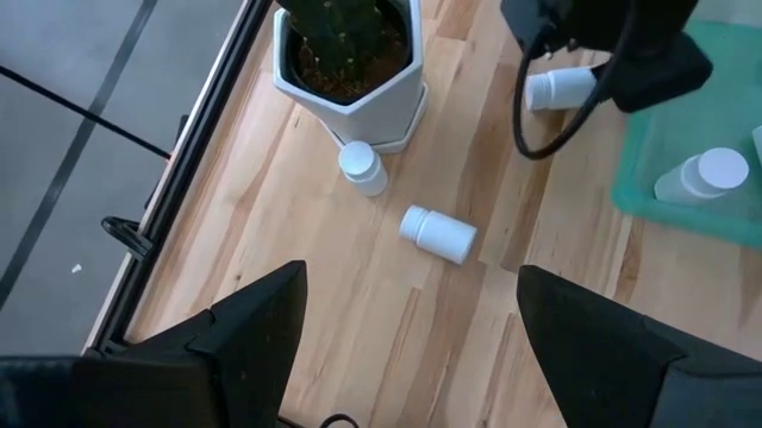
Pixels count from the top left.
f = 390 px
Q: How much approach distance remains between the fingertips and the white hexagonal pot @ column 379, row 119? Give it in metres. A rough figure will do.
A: 0.27 m
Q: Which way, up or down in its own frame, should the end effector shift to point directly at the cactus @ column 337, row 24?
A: up
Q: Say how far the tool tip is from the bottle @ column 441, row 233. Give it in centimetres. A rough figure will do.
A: 27 cm
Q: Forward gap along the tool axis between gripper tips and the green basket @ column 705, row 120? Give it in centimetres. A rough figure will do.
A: 31 cm
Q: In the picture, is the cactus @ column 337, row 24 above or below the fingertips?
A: above
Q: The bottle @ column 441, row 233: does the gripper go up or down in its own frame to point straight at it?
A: down
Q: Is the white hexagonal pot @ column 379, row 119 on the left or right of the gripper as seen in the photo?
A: left
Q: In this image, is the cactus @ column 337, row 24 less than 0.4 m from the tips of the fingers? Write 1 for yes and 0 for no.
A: 1
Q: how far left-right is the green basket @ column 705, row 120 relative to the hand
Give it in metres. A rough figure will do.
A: right 0.32 m
